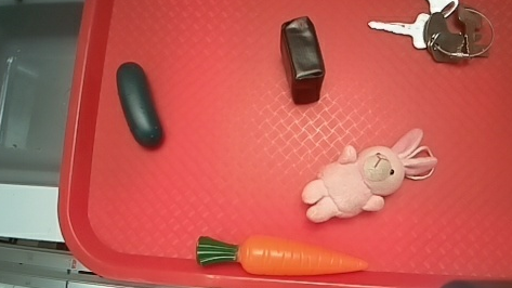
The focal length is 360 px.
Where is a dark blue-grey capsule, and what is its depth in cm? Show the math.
Pixel: (140, 105)
Endpoints: (125, 62), (151, 147)
Size in pixels = sqrt((151 - 125)^2 + (147 - 62)^2) = 89 px
Actual size ≈ 7.1 cm
Depth = focal length * actual size / size in pixels = 360 * 7.1 / 89 = 28.7 cm
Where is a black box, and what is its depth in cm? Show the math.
Pixel: (302, 59)
Endpoints: (292, 20), (313, 102)
Size in pixels = sqrt((313 - 292)^2 + (102 - 20)^2) = 85 px
Actual size ≈ 6.1 cm
Depth = focal length * actual size / size in pixels = 360 * 6.1 / 85 = 25.8 cm
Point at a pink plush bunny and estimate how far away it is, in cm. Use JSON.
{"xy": [368, 181], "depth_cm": 24.9}
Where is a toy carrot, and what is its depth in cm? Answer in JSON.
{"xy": [284, 254], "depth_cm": 25.2}
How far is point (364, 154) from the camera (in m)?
0.26
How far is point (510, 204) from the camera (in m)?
0.28
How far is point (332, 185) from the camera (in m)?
0.25
